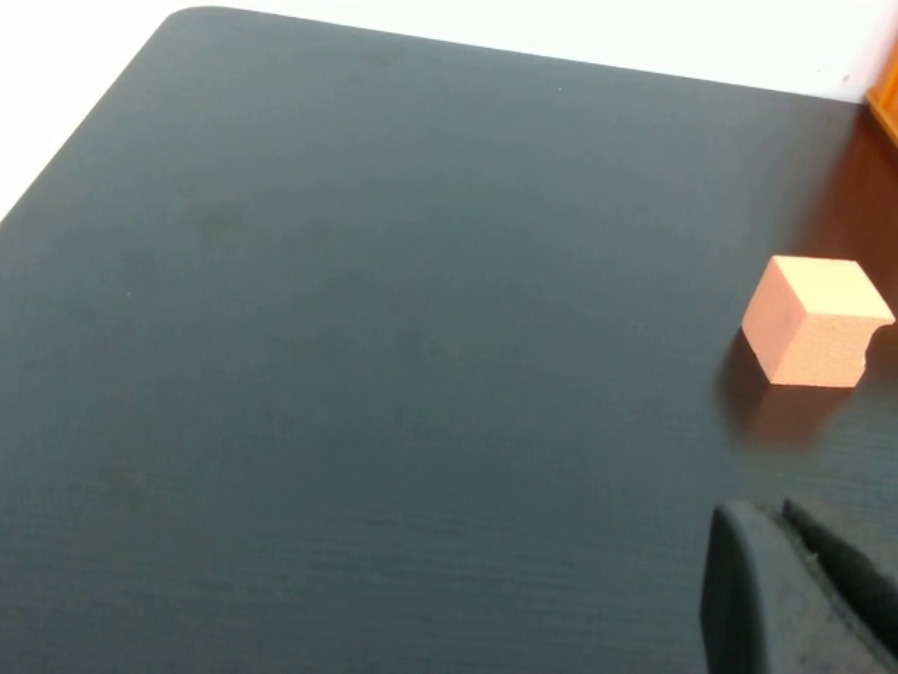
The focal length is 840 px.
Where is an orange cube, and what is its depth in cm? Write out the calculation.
Location: (815, 312)
Edge pixels: (744, 317), (880, 327)
Size in the image = √((880 − 744)² + (327 − 317)²) = 136 px
True size ≈ 5.2 cm
Depth = focal length × true size / size in the image = 840 × 5.2 / 136 = 32.1 cm
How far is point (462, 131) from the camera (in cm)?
46.4
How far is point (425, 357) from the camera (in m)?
0.32
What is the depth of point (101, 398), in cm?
28.4
